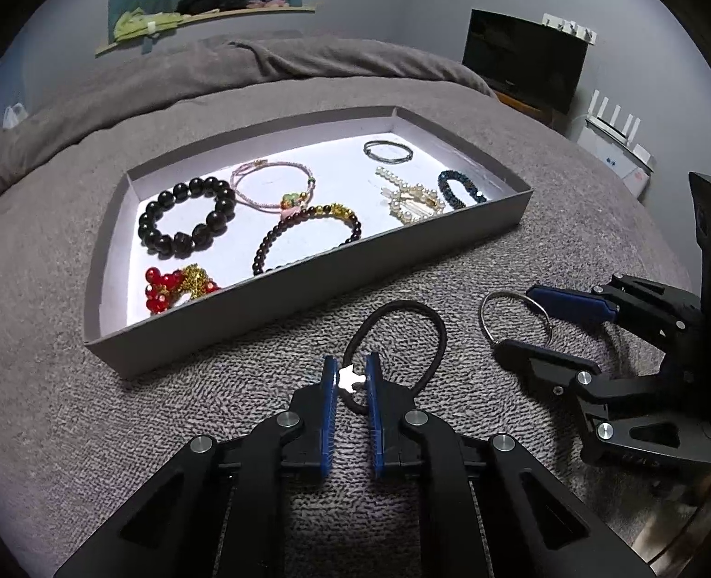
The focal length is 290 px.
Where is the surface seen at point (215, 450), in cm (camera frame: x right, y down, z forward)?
(-3.8, 4.3, 6.1)

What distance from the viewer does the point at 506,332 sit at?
0.14m

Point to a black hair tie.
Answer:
(400, 304)

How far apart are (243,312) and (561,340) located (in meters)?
0.17

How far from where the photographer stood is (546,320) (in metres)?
0.14

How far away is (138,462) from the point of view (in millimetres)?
79

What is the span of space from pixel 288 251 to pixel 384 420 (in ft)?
0.38

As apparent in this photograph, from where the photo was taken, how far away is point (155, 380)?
0.11 meters

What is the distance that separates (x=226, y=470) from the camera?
0.06 meters

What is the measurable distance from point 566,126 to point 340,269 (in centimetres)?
161.5

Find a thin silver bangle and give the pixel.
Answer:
[511,293]

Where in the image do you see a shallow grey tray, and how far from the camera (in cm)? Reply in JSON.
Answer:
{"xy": [307, 285], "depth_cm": 12.3}

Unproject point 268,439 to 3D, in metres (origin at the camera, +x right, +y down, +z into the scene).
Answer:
(-0.024, 0.041, 0.068)

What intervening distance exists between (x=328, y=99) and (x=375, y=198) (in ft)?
1.06

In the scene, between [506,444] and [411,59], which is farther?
[411,59]

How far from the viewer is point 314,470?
6.3 cm

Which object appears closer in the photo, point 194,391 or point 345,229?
point 194,391

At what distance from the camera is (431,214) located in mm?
197

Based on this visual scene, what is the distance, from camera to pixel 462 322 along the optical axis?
0.453ft

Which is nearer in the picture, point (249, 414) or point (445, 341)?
point (249, 414)
